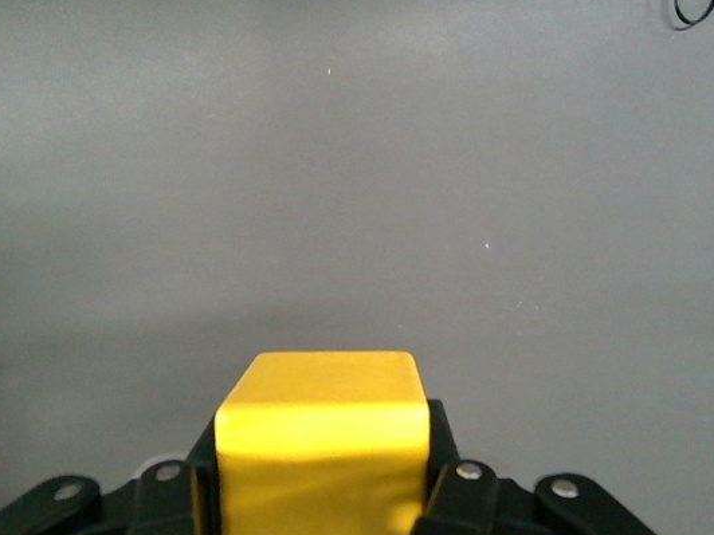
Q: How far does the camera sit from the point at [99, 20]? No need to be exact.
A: 496 mm
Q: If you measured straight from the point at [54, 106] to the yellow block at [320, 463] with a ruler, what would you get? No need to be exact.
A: 534 mm
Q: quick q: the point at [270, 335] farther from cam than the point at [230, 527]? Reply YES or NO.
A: YES
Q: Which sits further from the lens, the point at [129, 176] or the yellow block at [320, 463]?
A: the point at [129, 176]
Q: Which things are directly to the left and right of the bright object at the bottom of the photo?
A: Black gripper parts with silver screws are on both sides of it.
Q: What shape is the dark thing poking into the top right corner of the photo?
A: It is a thin, curved loop.
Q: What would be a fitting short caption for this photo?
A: Yellow block between black gripper parts
